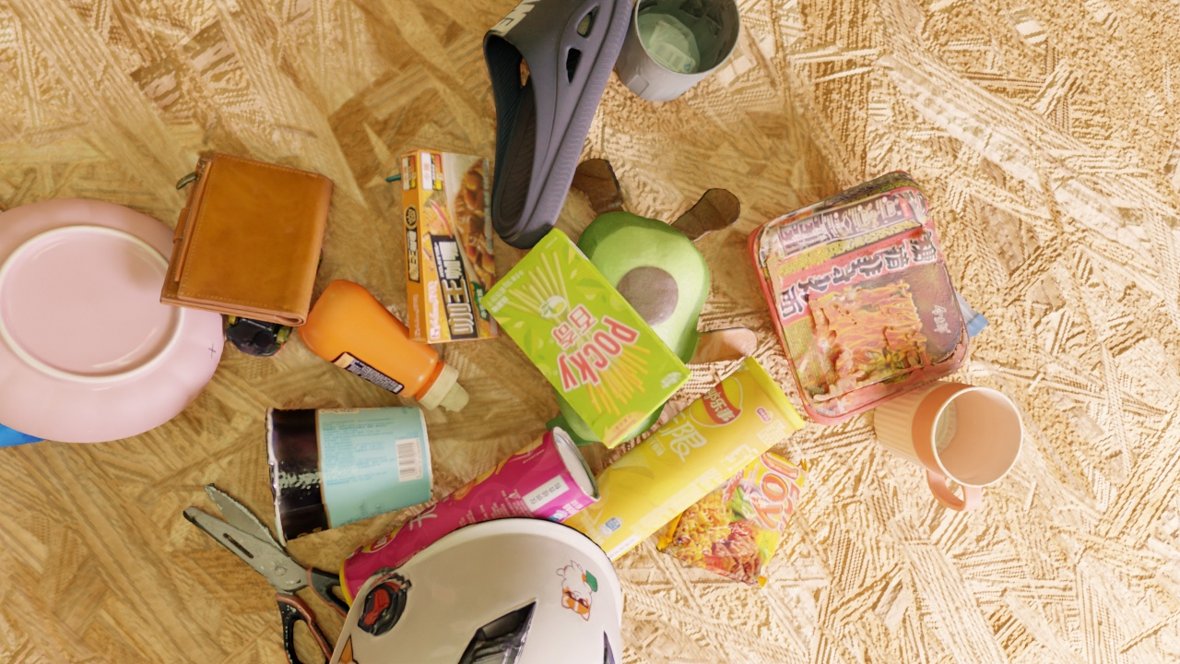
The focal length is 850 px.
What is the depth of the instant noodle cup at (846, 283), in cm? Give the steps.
Edges: (822, 199), (898, 396)
True size parallel to the image plane: about 18.5 cm
Apparent size = sqrt((898 - 822)^2 + (396 - 199)^2) = 211 px
Distance from the camera = focal length * true size / apparent size = 850 * 18.5 / 211 = 74.5 cm
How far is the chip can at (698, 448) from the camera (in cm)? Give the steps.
Edges: (586, 535), (779, 386)
True size parallel to the image plane: about 20.4 cm
Apparent size = sqrt((779 - 586)^2 + (535 - 386)^2) = 244 px
Distance from the camera = focal length * true size / apparent size = 850 * 20.4 / 244 = 71.1 cm
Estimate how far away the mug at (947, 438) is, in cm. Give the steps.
Edges: (880, 406), (980, 504)
True size parallel to the image plane: about 12.4 cm
Apparent size = sqrt((980 - 880)^2 + (504 - 406)^2) = 140 px
Distance from the camera = focal length * true size / apparent size = 850 * 12.4 / 140 = 75.3 cm
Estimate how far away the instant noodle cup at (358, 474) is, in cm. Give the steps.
Edges: (269, 474), (431, 474)
True size parallel to the image plane: about 13.1 cm
Apparent size = 431 - 269 = 162 px
Distance from the camera = focal length * true size / apparent size = 850 * 13.1 / 162 = 68.7 cm
